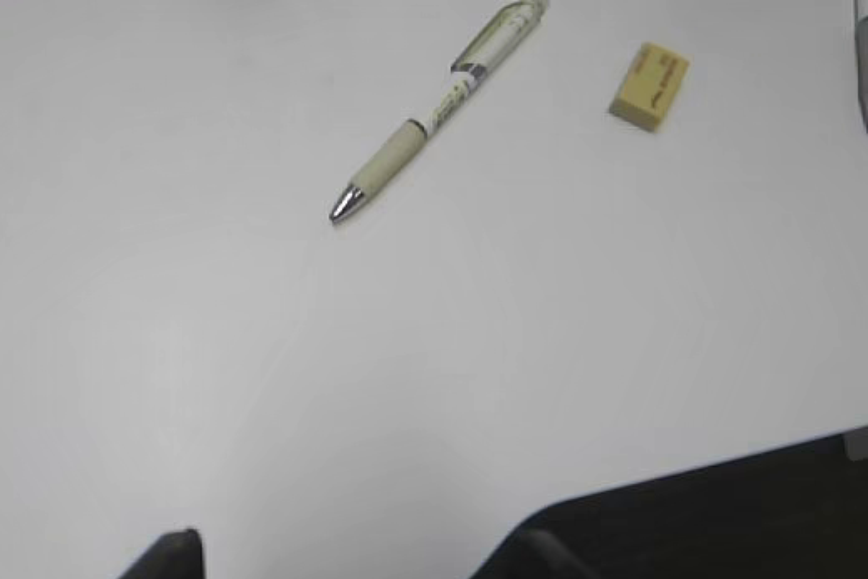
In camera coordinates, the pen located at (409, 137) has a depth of 33.7 centimeters.
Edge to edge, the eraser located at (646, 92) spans 2.1 centimeters.
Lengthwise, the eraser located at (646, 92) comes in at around 3.4 centimeters.
